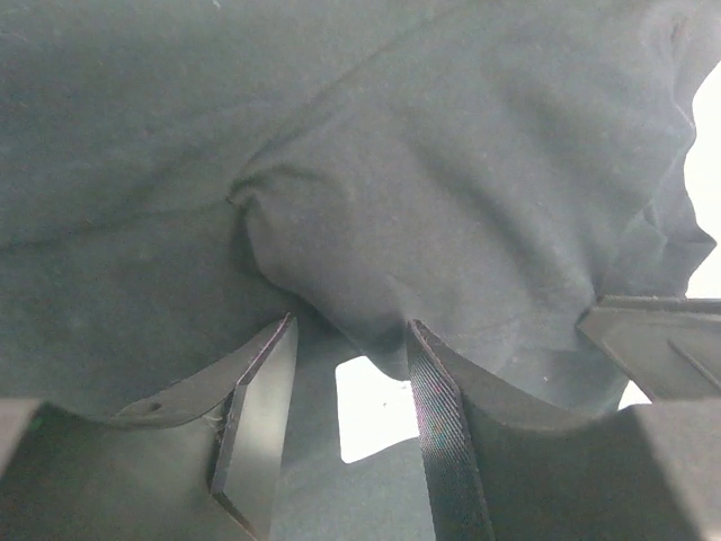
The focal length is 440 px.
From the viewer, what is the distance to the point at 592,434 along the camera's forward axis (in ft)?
0.122

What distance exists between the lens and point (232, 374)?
93mm

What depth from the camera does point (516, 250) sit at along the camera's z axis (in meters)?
0.175

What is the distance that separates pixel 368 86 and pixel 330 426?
12.1 centimetres

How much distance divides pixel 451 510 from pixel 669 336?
157mm

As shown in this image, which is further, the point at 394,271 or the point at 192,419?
the point at 394,271

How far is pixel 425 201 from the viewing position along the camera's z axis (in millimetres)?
151

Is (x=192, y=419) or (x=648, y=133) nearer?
(x=192, y=419)

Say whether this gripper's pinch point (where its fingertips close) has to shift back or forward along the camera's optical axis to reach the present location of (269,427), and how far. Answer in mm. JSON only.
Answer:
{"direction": "back", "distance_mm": 46}

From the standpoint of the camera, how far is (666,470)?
0.097ft

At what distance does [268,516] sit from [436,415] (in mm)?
49

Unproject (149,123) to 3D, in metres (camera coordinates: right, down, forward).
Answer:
(-0.050, -0.037, 0.108)

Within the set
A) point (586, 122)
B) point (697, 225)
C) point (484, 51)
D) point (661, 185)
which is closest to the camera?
point (484, 51)

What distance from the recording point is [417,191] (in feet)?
0.488

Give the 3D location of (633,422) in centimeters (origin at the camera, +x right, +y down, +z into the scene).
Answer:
(2.1, 1.1, 3.2)

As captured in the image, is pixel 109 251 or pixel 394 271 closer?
pixel 109 251

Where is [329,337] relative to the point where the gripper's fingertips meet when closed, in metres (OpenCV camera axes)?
(-0.006, 0.004, 0.007)

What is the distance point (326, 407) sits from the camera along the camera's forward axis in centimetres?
16.5

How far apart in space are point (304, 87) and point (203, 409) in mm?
90

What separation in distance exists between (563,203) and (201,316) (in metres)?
0.146

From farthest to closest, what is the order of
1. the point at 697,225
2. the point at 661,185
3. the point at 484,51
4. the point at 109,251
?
the point at 697,225 → the point at 661,185 → the point at 484,51 → the point at 109,251

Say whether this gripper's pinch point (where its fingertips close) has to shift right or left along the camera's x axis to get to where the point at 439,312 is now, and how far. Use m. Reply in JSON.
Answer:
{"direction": "right", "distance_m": 0.034}

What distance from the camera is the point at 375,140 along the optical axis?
0.137 m

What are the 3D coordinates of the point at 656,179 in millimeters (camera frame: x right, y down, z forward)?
(131, -41, 188)

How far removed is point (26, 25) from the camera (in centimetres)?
9.4

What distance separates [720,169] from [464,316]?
180 mm

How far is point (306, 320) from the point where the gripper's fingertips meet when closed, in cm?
1.4
